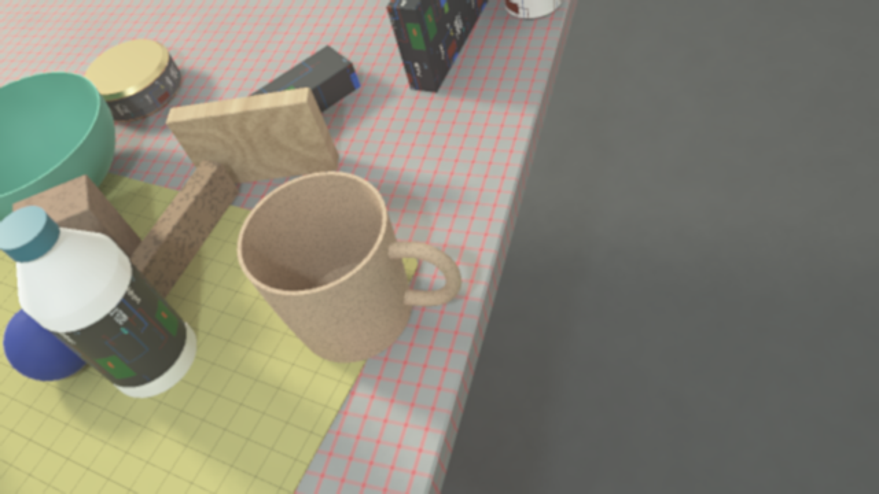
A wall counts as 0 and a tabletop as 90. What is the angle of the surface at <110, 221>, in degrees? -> 0
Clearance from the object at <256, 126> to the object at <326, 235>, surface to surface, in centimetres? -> 9
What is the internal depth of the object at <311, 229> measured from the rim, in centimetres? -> 9
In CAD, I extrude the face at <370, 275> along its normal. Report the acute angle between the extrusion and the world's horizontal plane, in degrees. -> 1
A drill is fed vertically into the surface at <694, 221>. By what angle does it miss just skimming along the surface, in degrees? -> 90
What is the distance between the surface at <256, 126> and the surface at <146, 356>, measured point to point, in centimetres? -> 19
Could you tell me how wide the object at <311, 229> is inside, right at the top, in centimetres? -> 9
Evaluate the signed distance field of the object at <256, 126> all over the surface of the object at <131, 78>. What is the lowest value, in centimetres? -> 11
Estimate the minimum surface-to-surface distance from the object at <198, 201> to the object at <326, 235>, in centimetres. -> 10
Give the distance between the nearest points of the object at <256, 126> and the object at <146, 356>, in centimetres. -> 13
